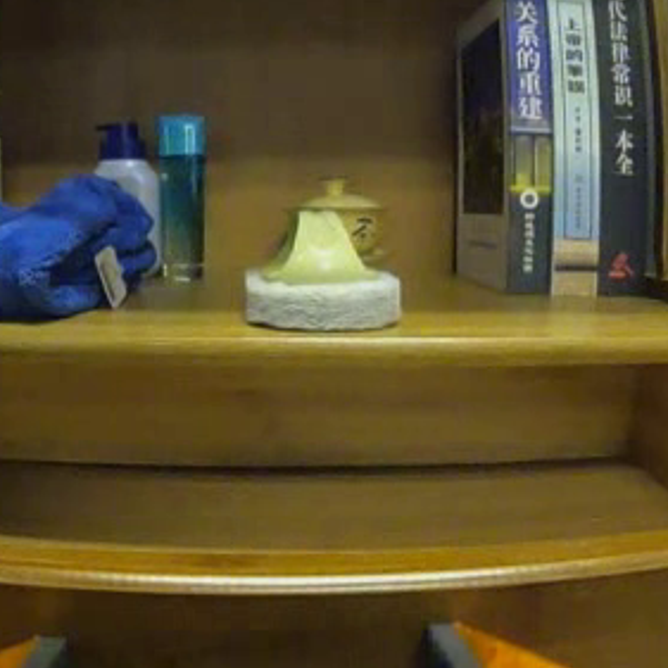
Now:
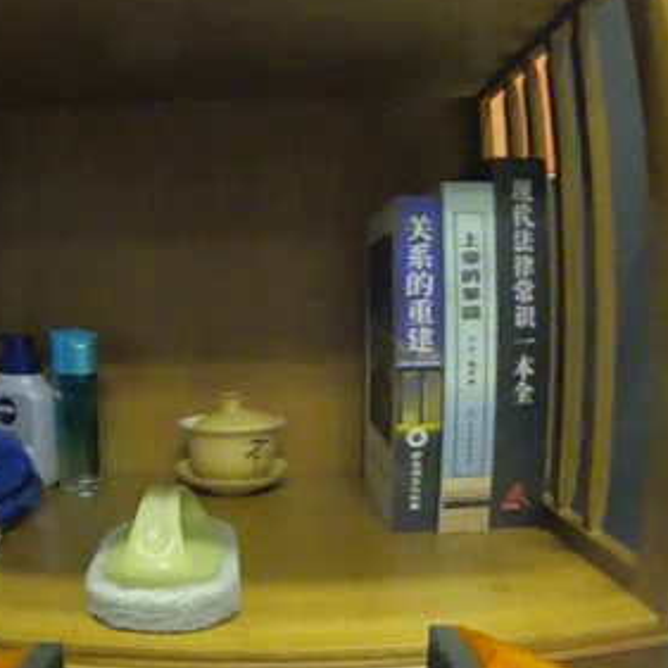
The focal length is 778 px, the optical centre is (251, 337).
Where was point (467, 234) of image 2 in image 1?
[569, 19]
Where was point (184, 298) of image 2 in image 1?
[280, 104]
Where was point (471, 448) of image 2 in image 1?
[580, 212]
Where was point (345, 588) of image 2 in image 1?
[484, 316]
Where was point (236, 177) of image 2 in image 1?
out of view
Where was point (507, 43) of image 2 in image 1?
out of view
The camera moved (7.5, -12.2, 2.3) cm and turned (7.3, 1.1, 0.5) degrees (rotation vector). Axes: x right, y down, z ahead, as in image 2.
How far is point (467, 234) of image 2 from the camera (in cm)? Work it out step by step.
Match in image 1: (569, 19)
Lens distortion: too large to triangulate
Depth by eye: about 50.8 cm
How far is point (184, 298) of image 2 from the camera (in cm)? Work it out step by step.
Match in image 1: (280, 104)
Lens distortion: too large to triangulate
Depth by eye: about 72.0 cm
